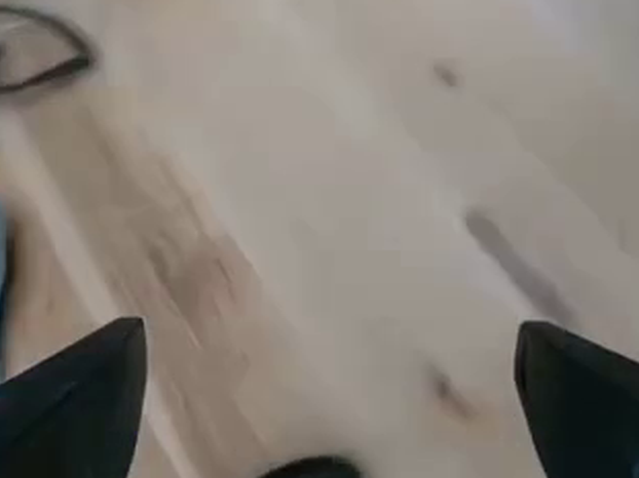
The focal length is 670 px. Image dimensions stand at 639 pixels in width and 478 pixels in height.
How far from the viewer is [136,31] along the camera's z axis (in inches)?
14.43

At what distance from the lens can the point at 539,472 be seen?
0.273 metres

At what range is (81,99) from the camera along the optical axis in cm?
36.9

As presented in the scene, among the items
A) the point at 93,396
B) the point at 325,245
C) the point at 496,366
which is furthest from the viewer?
the point at 325,245

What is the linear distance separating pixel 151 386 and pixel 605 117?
24.4 centimetres

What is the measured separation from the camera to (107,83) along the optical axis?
14.41 inches

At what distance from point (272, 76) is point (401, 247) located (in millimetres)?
111

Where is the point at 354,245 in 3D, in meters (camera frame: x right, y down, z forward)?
(0.015, 0.003, 0.310)

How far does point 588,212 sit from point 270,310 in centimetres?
14.7

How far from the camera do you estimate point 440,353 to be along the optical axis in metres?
0.291

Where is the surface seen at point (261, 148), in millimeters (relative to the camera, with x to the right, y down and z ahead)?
(-30, -45, 332)

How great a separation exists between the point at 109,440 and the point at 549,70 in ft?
0.883

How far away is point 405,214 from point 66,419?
0.806 feet

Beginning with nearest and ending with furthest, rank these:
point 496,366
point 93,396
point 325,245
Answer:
point 93,396
point 496,366
point 325,245

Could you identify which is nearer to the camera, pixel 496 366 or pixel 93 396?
pixel 93 396

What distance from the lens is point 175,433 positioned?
318mm

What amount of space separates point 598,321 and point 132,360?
0.757 ft

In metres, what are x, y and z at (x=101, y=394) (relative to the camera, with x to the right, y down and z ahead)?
(-0.027, 0.020, 0.081)

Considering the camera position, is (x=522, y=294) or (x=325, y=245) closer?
(x=522, y=294)

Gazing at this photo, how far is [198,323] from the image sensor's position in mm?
325

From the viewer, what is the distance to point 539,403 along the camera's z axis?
0.101m

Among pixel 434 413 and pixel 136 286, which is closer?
pixel 434 413

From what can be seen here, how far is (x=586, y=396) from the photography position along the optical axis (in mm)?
89
